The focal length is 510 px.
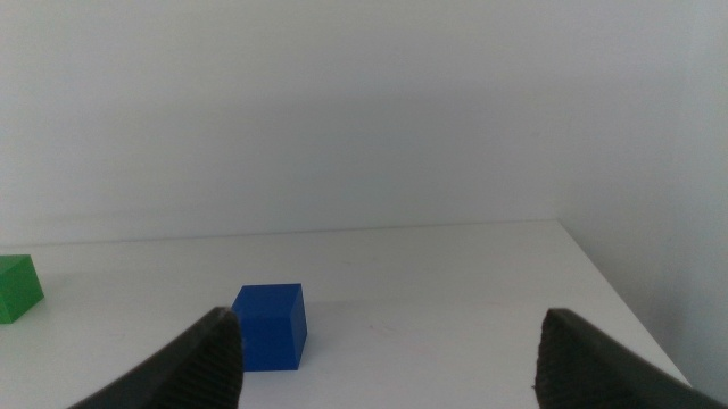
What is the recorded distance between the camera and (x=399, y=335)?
446 millimetres

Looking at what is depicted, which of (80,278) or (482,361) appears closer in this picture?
(482,361)

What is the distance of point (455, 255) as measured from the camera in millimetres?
588

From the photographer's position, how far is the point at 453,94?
24.06 inches

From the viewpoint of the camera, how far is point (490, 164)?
639 mm

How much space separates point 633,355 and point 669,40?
0.609 meters

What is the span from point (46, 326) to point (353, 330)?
0.299 meters

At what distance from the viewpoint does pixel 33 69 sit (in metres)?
0.621

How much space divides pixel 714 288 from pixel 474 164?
0.291 meters

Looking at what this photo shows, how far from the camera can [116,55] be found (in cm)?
61.1

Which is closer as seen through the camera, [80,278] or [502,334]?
[502,334]

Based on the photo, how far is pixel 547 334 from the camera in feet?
0.370

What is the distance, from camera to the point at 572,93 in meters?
0.604

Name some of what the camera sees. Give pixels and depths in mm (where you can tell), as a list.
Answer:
- blue cube (271,325): 394 mm
- green cube (17,288)

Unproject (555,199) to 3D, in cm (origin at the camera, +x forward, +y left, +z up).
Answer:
(65.1, -25.2, 1.0)

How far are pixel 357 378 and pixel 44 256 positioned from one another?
49.1 cm

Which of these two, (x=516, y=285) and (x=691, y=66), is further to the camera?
(x=691, y=66)

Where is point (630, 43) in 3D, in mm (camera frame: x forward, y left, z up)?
(581, -309, 184)
